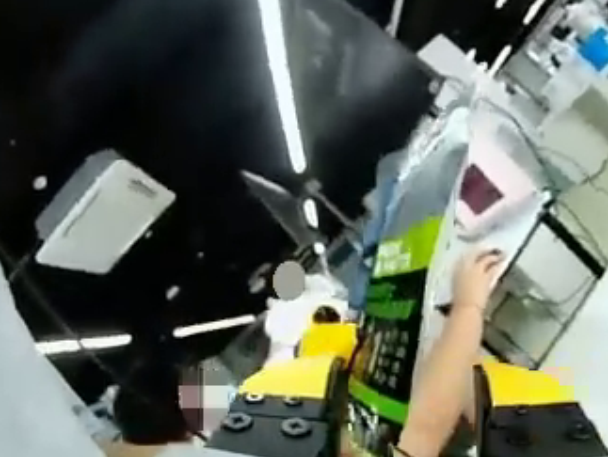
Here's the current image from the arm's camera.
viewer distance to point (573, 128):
9.7 ft
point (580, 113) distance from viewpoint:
9.5 ft
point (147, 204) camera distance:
9.0 ft
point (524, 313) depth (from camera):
7.2 ft
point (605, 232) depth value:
6.8 ft
